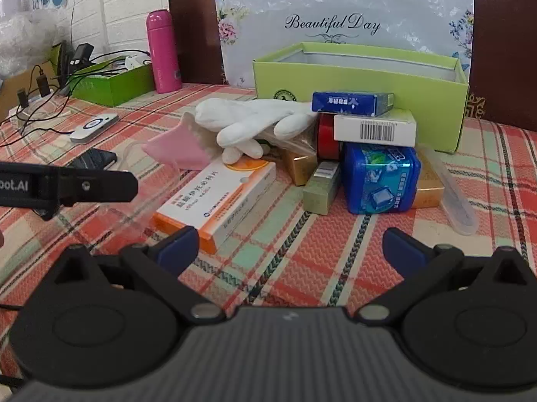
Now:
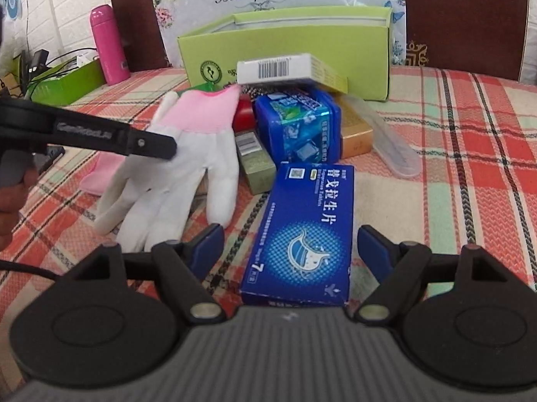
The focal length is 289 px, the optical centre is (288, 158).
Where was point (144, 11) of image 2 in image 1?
[206, 23]
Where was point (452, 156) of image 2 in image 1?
[512, 213]
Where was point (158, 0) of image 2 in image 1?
[223, 15]
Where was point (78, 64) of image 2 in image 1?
[127, 66]
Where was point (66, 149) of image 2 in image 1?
[119, 155]
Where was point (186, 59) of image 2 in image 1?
[258, 83]
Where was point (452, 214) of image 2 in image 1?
hidden
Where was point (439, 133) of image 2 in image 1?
[500, 190]
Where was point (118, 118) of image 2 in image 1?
[178, 132]
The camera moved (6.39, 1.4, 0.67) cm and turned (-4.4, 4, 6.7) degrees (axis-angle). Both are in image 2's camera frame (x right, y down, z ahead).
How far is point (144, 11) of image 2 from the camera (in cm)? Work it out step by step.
Same point in image 1: (206, 23)
Lens distortion: too large to triangulate
Depth by eye ≈ 51.9 cm
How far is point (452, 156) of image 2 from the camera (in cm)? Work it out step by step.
Same point in image 1: (512, 213)
Lens distortion: too large to triangulate
Depth by eye ≈ 23.1 cm
